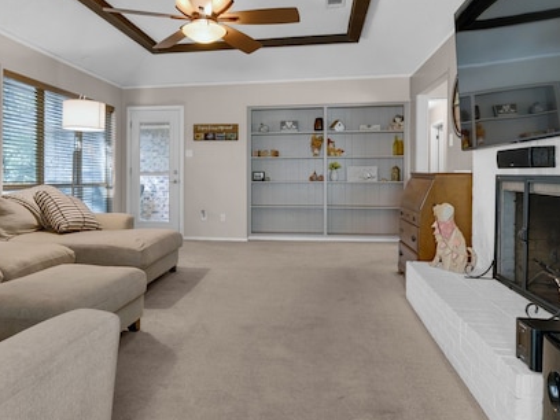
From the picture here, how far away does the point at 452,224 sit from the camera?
338 cm

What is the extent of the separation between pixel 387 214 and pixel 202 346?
200 inches

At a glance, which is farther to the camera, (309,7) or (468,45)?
(309,7)

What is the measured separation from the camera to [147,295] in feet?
11.7

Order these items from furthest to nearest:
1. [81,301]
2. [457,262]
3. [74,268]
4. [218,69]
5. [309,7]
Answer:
[218,69]
[309,7]
[457,262]
[74,268]
[81,301]

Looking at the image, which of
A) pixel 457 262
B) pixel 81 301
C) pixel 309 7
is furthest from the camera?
pixel 309 7

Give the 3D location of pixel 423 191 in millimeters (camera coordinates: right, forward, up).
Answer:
(1223, 4079, 165)

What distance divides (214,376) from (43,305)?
87 cm

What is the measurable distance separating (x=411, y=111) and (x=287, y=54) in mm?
1929

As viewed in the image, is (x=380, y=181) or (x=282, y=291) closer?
(x=282, y=291)

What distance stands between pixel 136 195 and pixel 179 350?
15.6 feet

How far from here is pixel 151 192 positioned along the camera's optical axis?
22.5 ft

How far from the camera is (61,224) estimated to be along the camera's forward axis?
382 cm

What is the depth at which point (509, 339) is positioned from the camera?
2002mm

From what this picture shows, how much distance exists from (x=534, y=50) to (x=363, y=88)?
4.43 metres

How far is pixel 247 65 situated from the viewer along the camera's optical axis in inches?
243

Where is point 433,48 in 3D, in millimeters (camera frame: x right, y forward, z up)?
(1706, 5288, 1828)

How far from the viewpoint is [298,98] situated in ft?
21.8

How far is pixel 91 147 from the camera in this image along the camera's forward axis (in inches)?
230

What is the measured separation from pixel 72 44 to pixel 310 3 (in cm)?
265

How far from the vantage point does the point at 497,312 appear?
238cm

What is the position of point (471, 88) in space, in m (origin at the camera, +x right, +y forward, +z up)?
(1.23, 3.07, 0.79)
